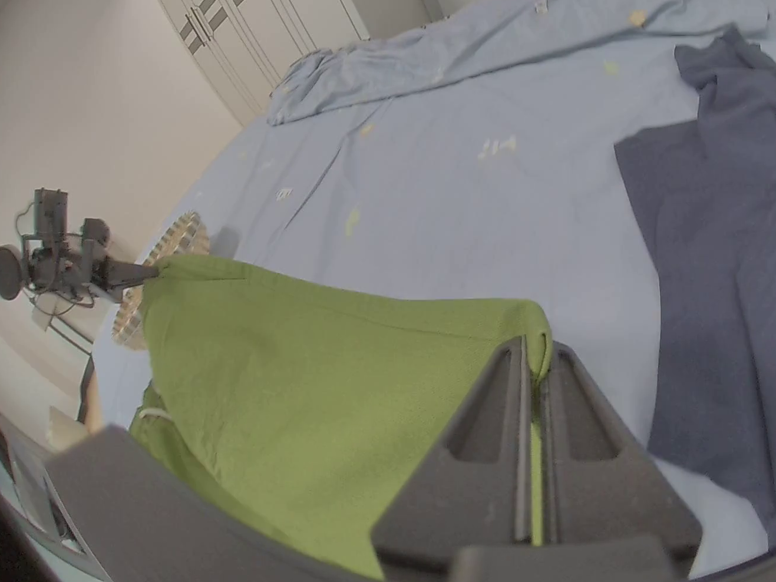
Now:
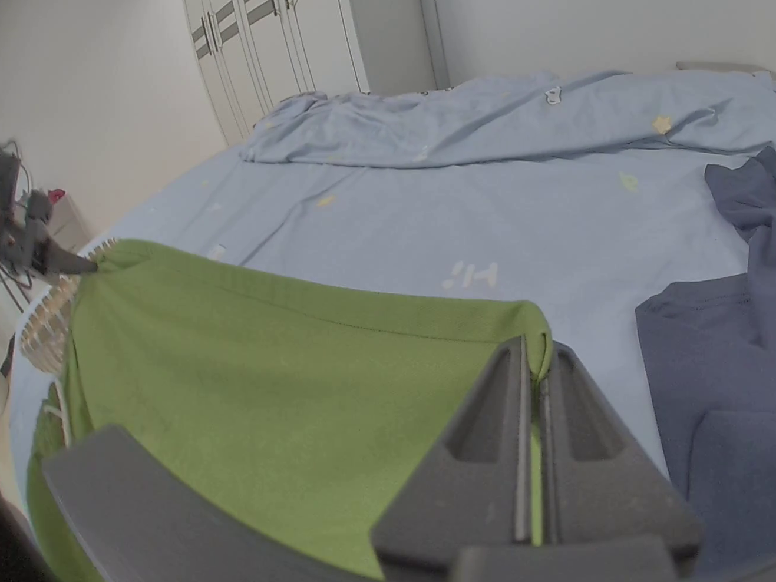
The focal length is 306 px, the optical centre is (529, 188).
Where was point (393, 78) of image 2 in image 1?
[388, 21]
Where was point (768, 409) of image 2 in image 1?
[709, 195]
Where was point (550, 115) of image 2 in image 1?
[540, 23]
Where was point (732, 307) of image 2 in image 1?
[685, 137]
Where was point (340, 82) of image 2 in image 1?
[340, 36]
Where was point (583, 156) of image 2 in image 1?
[572, 54]
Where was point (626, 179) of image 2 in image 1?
[608, 65]
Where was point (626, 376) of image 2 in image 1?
[609, 184]
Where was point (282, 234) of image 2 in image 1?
[339, 160]
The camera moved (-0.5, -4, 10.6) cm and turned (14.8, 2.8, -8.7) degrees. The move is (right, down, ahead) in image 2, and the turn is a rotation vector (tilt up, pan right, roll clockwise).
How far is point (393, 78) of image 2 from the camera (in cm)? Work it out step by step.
Same point in image 1: (388, 21)
Lens distortion: too large to triangulate
Depth ≈ 122.0 cm
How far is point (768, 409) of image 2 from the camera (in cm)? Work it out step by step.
Same point in image 1: (709, 195)
Lens distortion: too large to triangulate
Depth ≈ 12.3 cm
